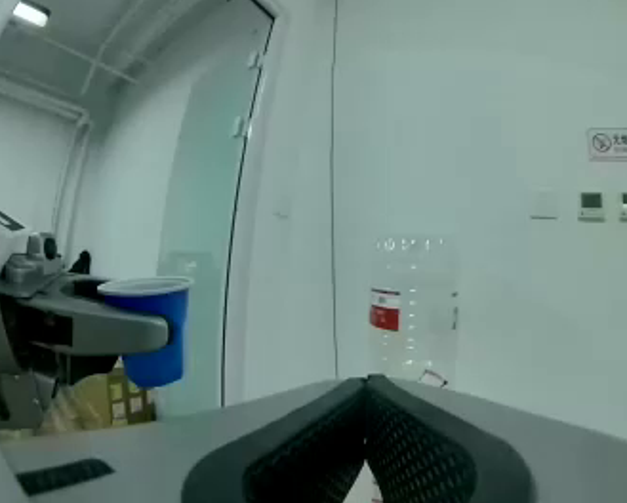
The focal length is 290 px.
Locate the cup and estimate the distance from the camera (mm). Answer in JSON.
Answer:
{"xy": [155, 366], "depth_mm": 208}

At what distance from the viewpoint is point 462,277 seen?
0.875 metres

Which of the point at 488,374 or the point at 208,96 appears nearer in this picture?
the point at 488,374

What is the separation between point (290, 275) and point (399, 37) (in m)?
1.207

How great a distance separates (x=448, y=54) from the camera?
95.0 cm

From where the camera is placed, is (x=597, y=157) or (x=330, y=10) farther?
(x=330, y=10)

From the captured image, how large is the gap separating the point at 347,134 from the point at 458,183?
0.537 metres

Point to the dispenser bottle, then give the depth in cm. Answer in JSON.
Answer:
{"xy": [412, 305], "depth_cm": 68.4}

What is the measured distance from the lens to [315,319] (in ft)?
3.891

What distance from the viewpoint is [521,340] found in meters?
0.745

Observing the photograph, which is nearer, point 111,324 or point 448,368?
point 111,324

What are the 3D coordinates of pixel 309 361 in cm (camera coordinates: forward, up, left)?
(118.3, -45.9, 2.4)

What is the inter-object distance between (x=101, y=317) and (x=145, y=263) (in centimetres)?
184.6

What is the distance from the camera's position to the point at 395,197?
1041 millimetres

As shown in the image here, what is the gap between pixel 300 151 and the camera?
131.8 centimetres

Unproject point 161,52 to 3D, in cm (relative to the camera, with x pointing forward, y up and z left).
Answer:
(245.7, 196.0, 161.4)

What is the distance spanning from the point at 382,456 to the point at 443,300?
0.670 m

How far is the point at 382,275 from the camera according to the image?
0.744 metres

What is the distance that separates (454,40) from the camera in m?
0.937
